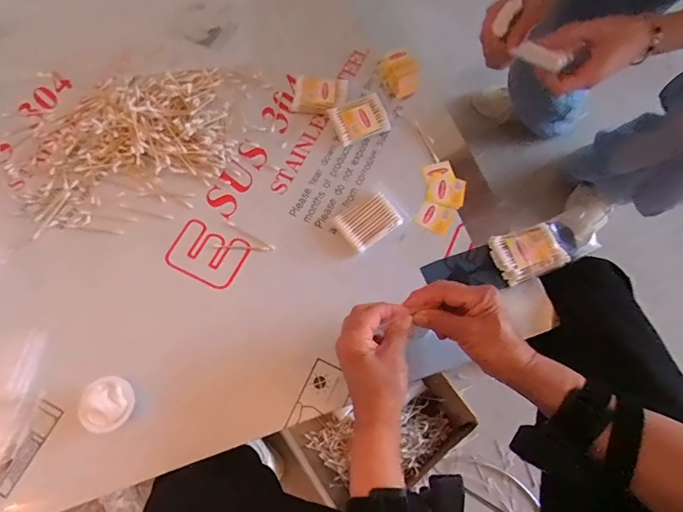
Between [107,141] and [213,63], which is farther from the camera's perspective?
[213,63]

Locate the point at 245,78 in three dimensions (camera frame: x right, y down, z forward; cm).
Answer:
(-14.2, -26.3, 62.0)

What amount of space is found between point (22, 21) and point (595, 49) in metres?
0.877

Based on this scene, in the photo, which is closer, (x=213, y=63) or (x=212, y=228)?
(x=212, y=228)

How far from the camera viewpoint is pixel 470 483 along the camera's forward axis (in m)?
0.835

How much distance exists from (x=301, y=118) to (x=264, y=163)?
86 millimetres

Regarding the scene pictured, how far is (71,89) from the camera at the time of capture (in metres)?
0.608

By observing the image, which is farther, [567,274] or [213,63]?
[213,63]

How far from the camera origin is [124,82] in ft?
1.974

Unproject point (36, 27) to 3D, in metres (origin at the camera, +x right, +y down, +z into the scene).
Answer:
(-0.468, -0.350, 0.644)

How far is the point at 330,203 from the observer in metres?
0.552

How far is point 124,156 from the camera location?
557 mm

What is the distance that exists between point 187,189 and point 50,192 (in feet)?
0.583

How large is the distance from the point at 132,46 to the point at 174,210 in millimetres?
281

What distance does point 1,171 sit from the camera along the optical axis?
1.824ft

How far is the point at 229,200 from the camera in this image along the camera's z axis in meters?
0.557

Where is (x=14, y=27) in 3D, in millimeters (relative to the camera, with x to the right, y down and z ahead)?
(-504, -352, 646)

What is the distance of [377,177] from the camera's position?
0.572 m

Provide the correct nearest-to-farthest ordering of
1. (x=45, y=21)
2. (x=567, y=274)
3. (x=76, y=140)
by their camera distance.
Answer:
(x=567, y=274) → (x=76, y=140) → (x=45, y=21)

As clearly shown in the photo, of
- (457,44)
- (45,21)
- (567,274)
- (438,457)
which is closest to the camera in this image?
(567,274)

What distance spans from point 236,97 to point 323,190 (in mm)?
195

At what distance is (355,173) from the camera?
1.853 ft

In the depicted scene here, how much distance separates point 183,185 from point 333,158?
202 millimetres
